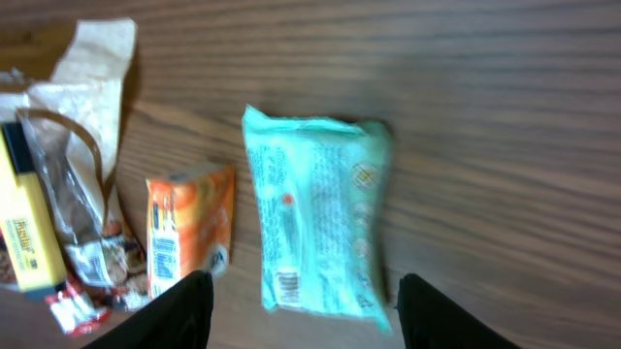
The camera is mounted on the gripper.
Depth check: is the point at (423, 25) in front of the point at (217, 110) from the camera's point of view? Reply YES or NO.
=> YES.
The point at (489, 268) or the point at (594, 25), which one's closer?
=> The point at (594, 25).
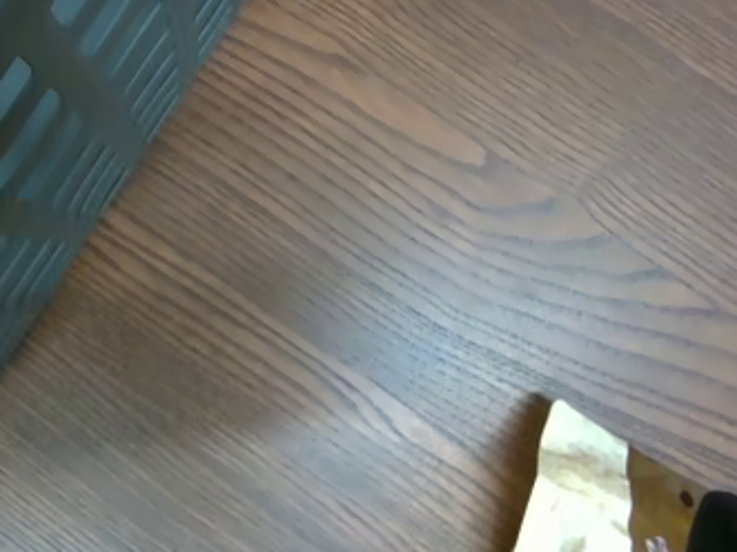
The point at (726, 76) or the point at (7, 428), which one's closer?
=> The point at (7, 428).
